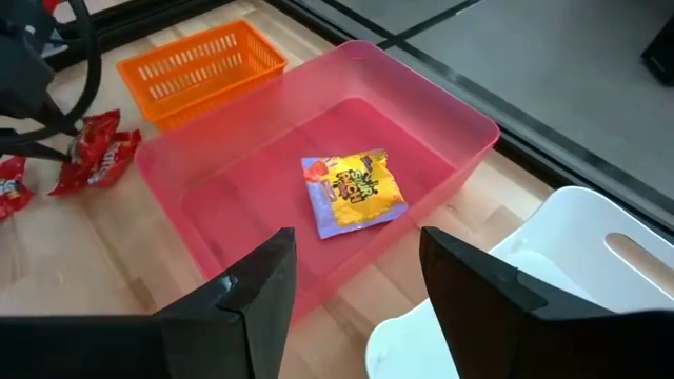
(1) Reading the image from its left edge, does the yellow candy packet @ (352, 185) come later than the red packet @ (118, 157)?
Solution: yes
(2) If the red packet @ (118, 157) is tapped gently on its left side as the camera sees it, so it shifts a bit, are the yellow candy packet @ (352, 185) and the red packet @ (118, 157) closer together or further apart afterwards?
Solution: closer together
